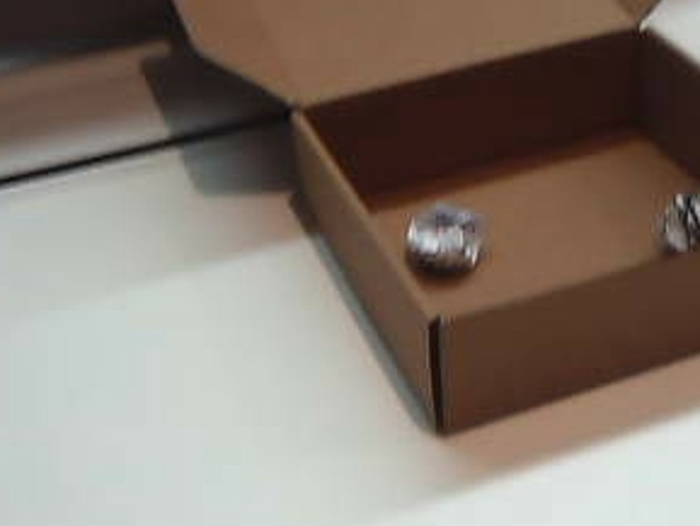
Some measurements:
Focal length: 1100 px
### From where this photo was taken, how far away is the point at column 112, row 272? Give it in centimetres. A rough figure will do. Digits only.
57

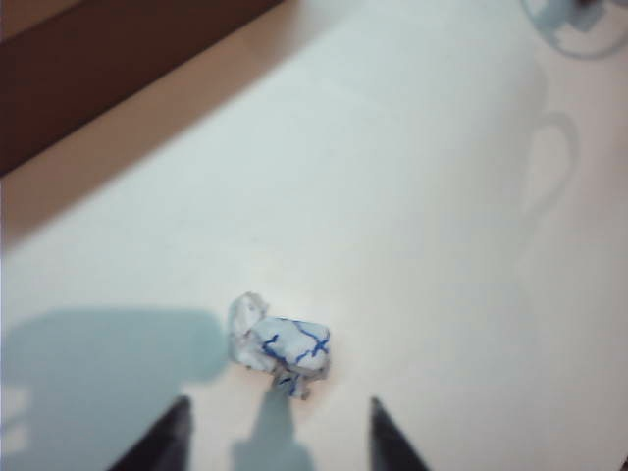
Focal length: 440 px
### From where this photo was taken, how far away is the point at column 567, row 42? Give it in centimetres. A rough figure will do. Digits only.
28

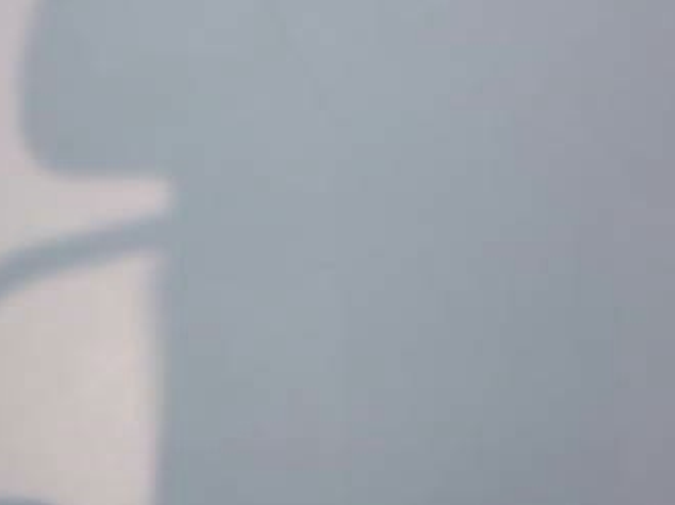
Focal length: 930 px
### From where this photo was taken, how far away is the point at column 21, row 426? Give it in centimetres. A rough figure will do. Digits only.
11

